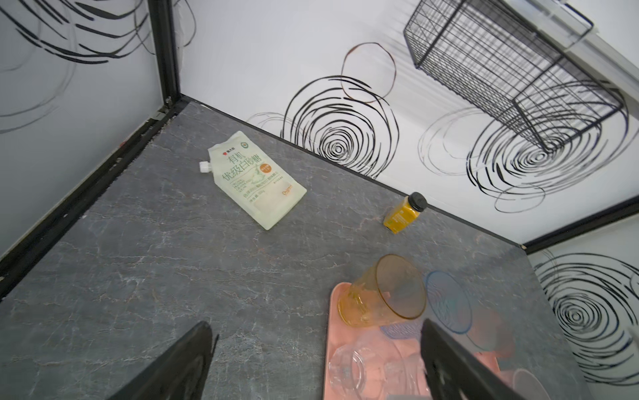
- yellow bottle visible: yep
- pouch pixel: (255, 180)
